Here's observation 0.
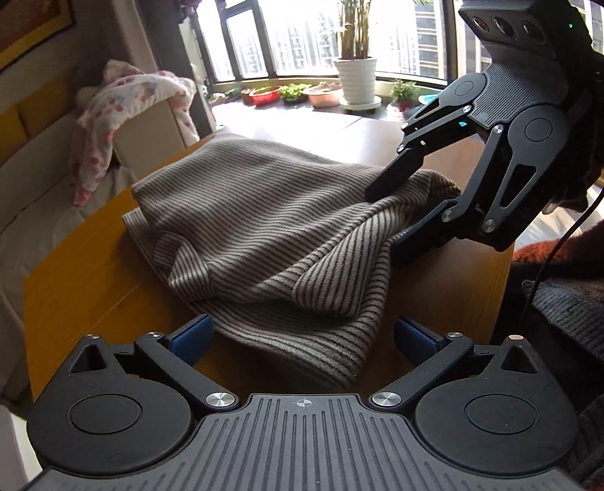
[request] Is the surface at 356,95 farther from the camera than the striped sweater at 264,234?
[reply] Yes.
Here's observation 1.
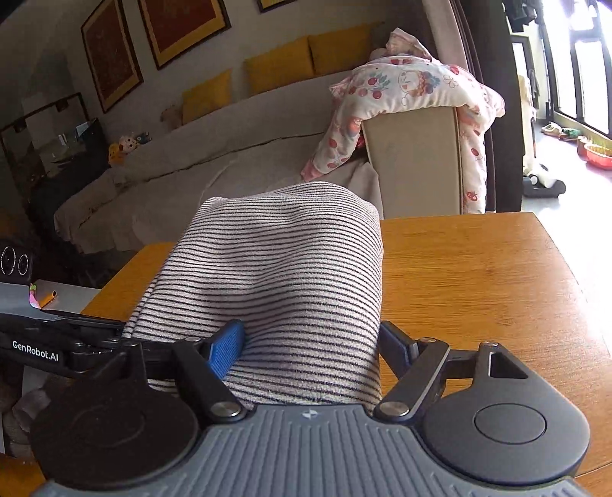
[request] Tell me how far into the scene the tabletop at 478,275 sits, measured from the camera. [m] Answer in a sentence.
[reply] In this image, the depth of the tabletop at 478,275 is roughly 0.202 m.
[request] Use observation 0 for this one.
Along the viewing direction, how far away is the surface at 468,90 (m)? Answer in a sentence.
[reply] Relative to the camera, the surface at 468,90 sits at a depth of 0.157 m.
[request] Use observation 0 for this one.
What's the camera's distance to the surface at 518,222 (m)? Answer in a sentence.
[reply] Seen from the camera, the surface at 518,222 lies at a depth of 0.107 m.
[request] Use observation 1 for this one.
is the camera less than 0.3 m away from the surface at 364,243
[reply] Yes.
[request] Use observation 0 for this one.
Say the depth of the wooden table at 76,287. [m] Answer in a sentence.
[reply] Looking through the camera, the wooden table at 76,287 is about 0.257 m away.
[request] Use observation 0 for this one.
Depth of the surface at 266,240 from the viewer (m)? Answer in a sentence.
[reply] The distance from the camera to the surface at 266,240 is 0.195 m.
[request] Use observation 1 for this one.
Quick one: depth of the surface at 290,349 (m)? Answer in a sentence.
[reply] From where the picture was taken, the surface at 290,349 is about 0.130 m away.
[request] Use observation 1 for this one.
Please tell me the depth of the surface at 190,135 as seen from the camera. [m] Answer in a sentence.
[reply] The surface at 190,135 lies at roughly 1.580 m from the camera.
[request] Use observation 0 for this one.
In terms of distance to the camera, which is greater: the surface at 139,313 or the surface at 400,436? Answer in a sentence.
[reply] Seen from the camera, of the surface at 139,313 and the surface at 400,436 the further one is the surface at 139,313.
